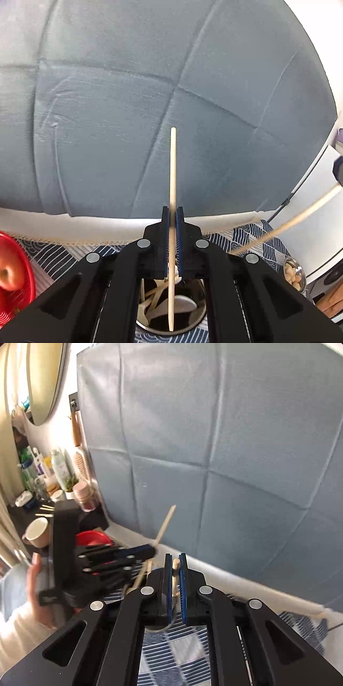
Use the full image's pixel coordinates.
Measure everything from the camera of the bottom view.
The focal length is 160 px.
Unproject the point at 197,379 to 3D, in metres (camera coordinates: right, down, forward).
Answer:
(0.042, -0.218, 0.192)

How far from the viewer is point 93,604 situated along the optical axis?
6.3 centimetres

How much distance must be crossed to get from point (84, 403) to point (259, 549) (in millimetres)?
588

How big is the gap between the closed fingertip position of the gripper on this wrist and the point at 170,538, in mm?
368

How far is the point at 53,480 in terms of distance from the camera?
0.589 metres

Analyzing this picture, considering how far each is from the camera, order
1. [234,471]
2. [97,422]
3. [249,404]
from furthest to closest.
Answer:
1. [97,422]
2. [234,471]
3. [249,404]

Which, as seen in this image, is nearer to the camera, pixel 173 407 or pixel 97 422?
pixel 173 407

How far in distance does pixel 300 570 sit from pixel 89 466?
0.696m

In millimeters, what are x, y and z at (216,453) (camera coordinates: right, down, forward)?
(78, -106, 262)

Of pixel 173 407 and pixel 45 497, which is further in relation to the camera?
pixel 45 497

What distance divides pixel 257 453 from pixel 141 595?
257 mm

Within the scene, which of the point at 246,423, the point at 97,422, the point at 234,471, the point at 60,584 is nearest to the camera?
the point at 60,584

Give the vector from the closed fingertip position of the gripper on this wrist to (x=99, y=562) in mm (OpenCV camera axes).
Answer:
(-104, 29, 81)

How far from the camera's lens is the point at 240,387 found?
0.171 metres

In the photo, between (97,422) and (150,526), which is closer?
(97,422)

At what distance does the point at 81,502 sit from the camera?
53.5cm

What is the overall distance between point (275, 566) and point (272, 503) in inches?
7.60

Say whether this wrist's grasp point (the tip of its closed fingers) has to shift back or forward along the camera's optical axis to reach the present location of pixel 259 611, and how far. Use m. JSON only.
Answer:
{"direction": "back", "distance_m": 0.070}

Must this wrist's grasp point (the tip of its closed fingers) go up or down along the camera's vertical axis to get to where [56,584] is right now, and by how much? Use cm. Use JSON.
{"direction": "down", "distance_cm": 3.2}

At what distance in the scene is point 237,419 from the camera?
20.8 centimetres

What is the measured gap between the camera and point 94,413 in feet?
1.069

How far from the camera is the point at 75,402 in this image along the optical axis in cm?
32.7

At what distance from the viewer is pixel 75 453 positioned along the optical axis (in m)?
0.443

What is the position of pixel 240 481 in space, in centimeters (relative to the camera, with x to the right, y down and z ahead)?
(12.3, -6.1, 26.8)

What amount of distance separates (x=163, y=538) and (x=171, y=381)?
43.3 cm

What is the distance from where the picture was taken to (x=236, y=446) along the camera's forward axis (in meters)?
0.237

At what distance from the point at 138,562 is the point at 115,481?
31.3cm
